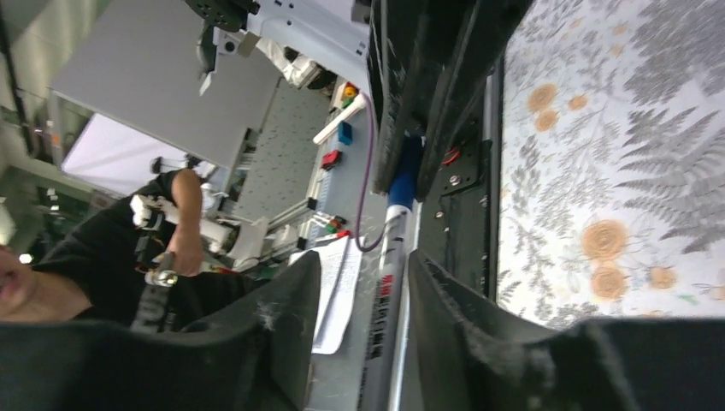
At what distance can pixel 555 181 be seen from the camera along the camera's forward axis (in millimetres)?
411

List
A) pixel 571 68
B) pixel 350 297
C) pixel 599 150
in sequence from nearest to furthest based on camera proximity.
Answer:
pixel 599 150 → pixel 571 68 → pixel 350 297

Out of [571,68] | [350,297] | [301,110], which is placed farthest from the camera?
[301,110]

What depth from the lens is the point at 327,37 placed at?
16.96 inches

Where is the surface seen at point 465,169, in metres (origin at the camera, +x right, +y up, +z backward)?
(0.142, 0.057, -0.526)

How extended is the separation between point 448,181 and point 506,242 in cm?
14.7

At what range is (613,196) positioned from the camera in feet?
1.16

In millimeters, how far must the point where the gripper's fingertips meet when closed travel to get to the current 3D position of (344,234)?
582

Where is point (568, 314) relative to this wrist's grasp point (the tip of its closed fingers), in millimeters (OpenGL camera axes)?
(191, -80, -196)

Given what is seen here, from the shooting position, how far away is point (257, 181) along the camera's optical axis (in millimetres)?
2266

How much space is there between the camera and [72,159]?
274.9 cm

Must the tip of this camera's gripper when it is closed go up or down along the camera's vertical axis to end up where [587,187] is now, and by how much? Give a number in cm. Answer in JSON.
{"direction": "up", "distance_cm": 4.2}

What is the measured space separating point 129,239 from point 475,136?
0.86m

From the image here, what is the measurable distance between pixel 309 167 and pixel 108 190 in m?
1.70

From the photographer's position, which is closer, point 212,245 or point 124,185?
point 212,245

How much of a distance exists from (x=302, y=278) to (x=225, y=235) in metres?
1.05

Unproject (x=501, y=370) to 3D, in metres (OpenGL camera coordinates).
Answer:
(0.017, -0.020, -0.047)

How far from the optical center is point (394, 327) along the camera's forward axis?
0.401 feet

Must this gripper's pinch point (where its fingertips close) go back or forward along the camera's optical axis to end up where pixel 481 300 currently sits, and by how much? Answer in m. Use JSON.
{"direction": "back", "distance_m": 0.061}

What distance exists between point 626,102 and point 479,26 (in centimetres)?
34.2

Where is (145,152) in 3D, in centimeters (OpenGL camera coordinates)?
(-176.4, 45.5, -293.7)

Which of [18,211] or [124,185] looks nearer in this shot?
[124,185]

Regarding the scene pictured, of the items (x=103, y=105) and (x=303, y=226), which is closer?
(x=303, y=226)

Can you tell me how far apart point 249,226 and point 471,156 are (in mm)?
758

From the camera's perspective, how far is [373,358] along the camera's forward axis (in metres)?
0.12

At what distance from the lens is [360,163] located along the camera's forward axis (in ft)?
2.67

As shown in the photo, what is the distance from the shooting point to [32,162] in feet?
11.00
